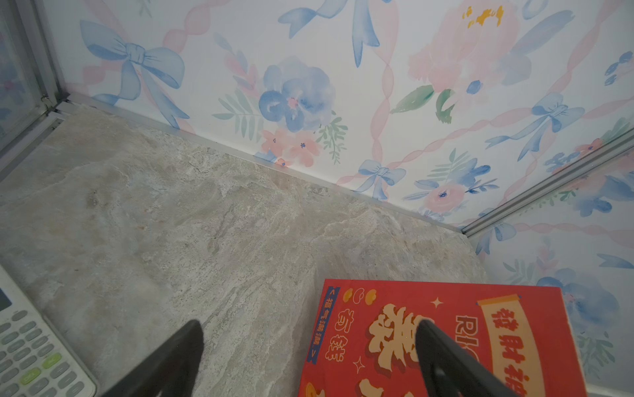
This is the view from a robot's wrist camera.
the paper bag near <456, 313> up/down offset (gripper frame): 10.3 cm down.
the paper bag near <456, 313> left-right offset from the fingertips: 14.6 cm right.
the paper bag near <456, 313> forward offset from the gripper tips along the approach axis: 8.9 cm.
